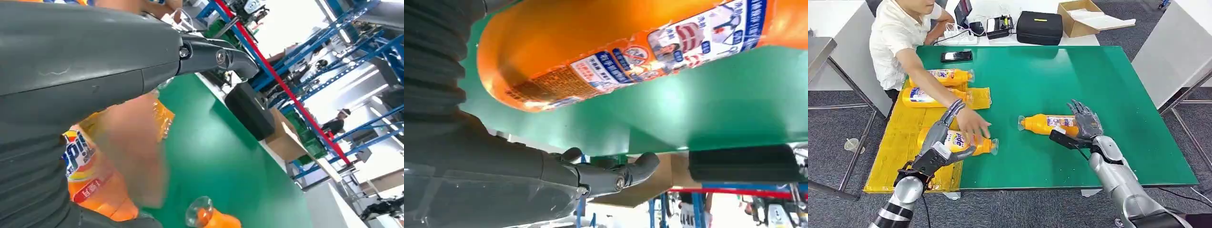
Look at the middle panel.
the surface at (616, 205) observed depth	56.7 cm
